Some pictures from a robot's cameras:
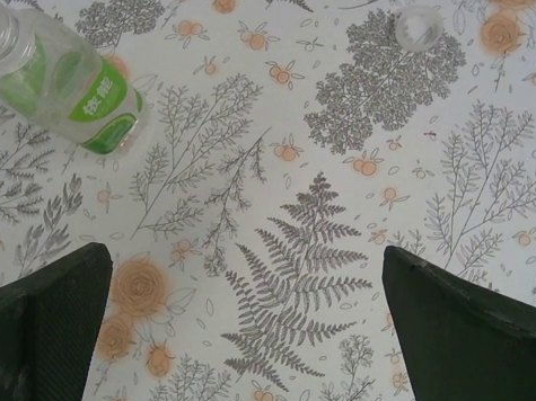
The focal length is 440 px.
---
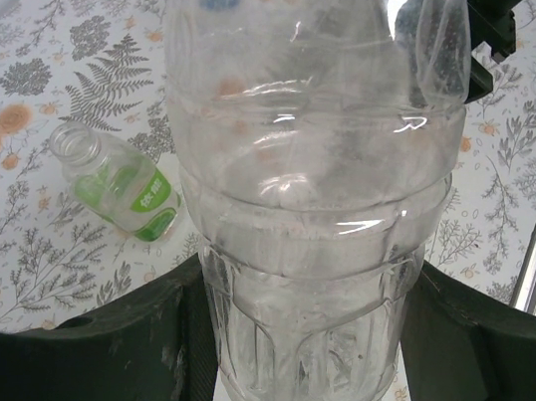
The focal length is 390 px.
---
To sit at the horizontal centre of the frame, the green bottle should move right.
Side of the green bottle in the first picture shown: left.
